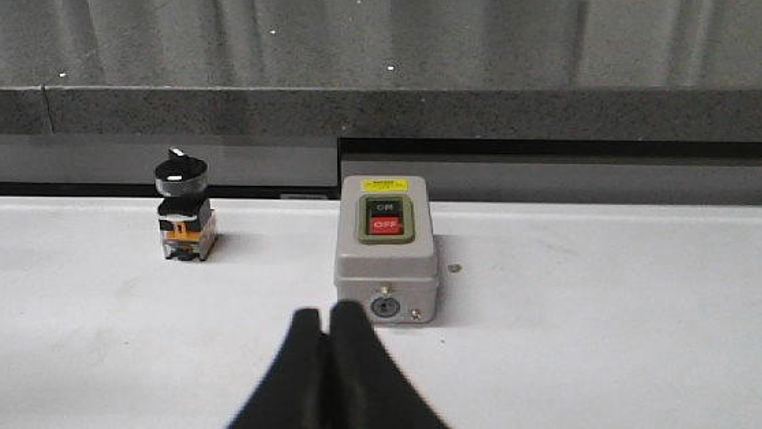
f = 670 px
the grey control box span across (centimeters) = 5.5
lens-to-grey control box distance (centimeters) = 38.0
